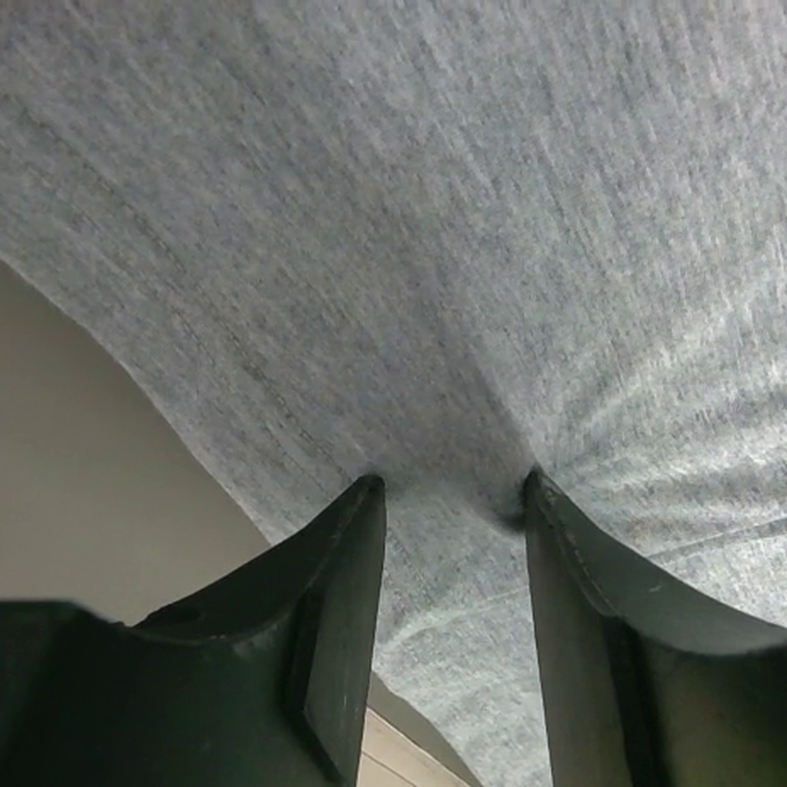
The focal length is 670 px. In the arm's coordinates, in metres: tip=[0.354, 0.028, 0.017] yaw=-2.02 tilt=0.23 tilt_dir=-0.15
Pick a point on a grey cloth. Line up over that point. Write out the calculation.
Grey cloth: pixel (648, 250)
Going straight down, the gripper lands at: (452, 493)
Offset right in the picture ~ 0.034 m
Offset up in the picture ~ 0.059 m
Picture right, in the arm's axes = (cos(yaw), sin(yaw)) = (cos(-2.02), sin(-2.02)) = (-0.434, -0.901)
Picture up, in the arm's axes = (-sin(yaw), cos(yaw)) = (0.901, -0.434)
Move = offset right * picture right + offset up * picture up = 0.034 * (-0.434, -0.901) + 0.059 * (0.901, -0.434) = (0.038, -0.056) m
Goal = tip + move = (0.354, 0.028) + (0.038, -0.056) = (0.392, -0.028) m
Distance to move = sqrt(0.038**2 + (-0.056)**2) = 0.068 m
Lined up before moving (within 0.02 m)? 0.068 >= 0.02, so no
